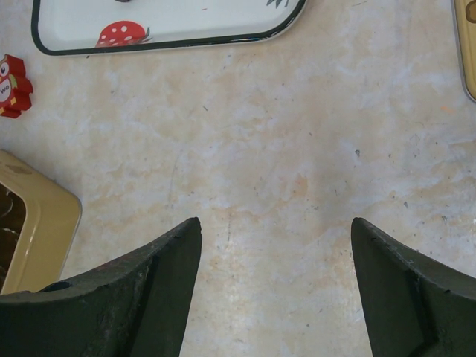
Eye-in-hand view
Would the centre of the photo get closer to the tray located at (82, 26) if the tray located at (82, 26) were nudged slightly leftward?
No
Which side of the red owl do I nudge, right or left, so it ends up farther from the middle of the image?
Right
